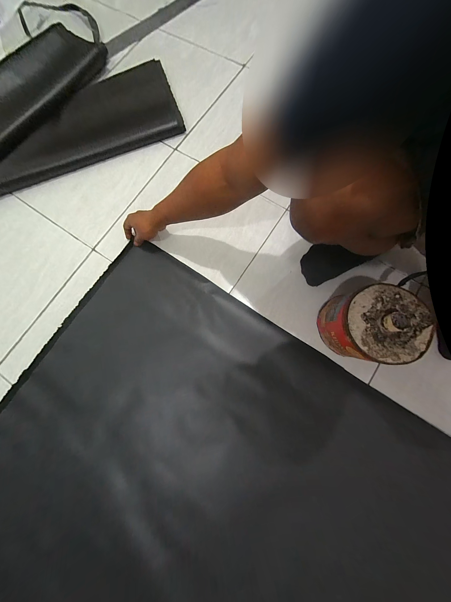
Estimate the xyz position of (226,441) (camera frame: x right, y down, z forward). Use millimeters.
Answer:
(2, 313, 456)

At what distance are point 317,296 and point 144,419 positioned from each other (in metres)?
0.527

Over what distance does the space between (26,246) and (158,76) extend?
26.27 inches

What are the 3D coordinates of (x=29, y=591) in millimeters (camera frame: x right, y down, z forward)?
(-334, 495, 349)

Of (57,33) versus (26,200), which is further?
(57,33)

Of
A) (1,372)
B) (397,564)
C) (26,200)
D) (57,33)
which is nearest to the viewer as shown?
(397,564)

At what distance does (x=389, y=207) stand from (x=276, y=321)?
0.352 metres

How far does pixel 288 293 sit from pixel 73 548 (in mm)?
680

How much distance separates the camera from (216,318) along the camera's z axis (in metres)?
0.524

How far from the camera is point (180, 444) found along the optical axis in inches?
18.44

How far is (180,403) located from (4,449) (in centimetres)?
39.8

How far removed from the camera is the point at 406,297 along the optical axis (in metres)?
0.370

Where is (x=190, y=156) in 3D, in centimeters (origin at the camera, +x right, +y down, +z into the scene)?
(-10.7, -43.7, 61.8)

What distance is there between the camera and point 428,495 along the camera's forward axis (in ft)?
1.259

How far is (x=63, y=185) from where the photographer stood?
62.0cm

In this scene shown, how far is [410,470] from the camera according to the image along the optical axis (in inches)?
16.49

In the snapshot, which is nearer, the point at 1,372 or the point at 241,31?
the point at 1,372

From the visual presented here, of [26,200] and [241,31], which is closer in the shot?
[26,200]

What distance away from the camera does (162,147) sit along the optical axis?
2.103ft

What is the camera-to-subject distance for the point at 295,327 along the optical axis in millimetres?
515

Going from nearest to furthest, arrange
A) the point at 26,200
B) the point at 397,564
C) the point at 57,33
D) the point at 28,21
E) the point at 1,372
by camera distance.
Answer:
1. the point at 397,564
2. the point at 1,372
3. the point at 26,200
4. the point at 57,33
5. the point at 28,21

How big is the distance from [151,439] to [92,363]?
24.1 centimetres

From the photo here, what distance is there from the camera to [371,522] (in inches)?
14.33
